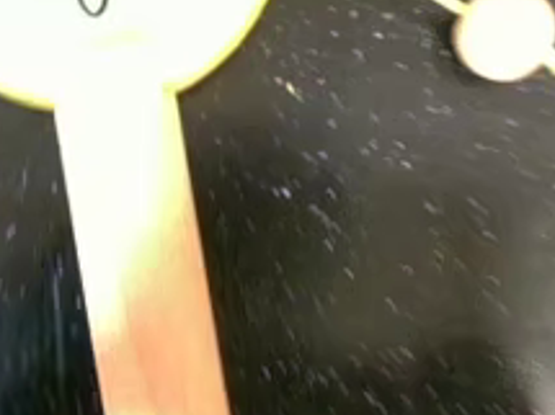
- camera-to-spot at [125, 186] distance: 9.5 centimetres
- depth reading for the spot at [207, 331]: 9.9 centimetres
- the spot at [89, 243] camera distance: 9.6 centimetres
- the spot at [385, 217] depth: 11.3 centimetres
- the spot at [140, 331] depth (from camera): 9.5 centimetres
